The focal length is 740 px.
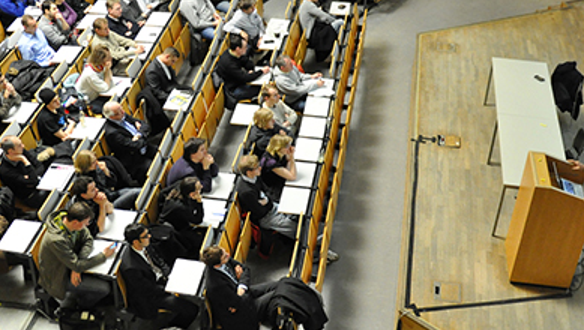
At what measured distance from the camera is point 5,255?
5703 mm

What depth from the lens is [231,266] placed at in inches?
222

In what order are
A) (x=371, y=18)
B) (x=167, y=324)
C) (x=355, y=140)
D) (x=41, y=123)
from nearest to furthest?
(x=167, y=324) → (x=41, y=123) → (x=355, y=140) → (x=371, y=18)

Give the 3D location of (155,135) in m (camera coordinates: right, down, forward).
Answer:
(-1.48, -0.32, 7.97)

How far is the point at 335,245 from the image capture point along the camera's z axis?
709 cm

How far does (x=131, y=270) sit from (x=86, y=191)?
0.78 meters

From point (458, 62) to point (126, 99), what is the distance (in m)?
4.47

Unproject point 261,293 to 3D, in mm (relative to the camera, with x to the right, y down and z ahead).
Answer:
(-236, 993, 5746)

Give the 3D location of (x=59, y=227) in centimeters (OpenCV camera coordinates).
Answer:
(-174, 47, 540)

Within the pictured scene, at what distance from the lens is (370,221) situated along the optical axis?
24.0 feet

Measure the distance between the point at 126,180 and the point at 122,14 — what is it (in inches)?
122

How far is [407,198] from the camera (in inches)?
295

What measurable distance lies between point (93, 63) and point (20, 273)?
238 centimetres

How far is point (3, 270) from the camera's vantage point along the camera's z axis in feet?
19.0

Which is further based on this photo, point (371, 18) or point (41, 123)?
point (371, 18)

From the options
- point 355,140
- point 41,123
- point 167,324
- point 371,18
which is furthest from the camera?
point 371,18

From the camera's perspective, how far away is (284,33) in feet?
29.6

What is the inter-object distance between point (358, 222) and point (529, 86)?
2.44 m

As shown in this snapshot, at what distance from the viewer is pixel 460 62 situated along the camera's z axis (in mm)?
9780

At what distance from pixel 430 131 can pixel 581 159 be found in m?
1.55

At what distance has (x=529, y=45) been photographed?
33.4ft

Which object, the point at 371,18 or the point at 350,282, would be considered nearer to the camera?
the point at 350,282

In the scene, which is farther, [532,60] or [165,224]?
[532,60]
